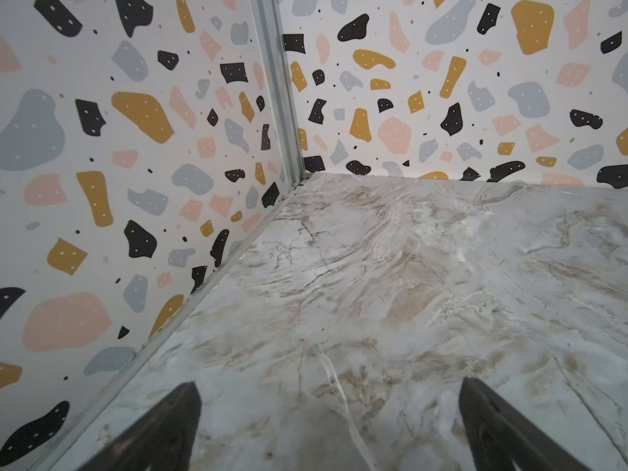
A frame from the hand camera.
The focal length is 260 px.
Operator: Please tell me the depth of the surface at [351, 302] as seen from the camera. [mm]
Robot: 259 mm
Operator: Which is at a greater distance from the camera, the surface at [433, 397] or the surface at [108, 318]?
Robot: The surface at [108, 318]
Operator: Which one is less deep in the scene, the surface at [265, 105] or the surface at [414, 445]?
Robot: The surface at [414, 445]
